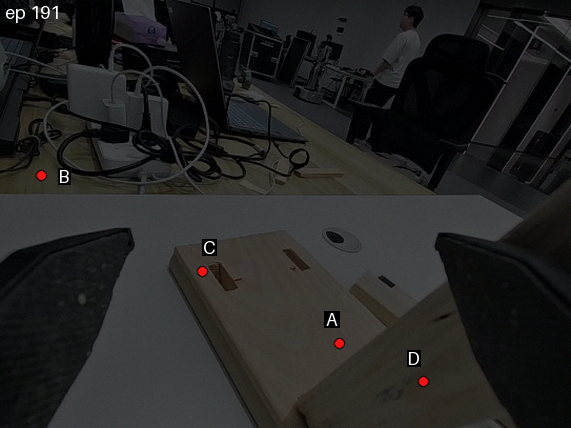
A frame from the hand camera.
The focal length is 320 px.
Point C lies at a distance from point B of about 283 mm.
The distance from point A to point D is 140 mm.
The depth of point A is 251 mm.
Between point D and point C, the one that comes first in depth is point D.
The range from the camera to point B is 403 mm.
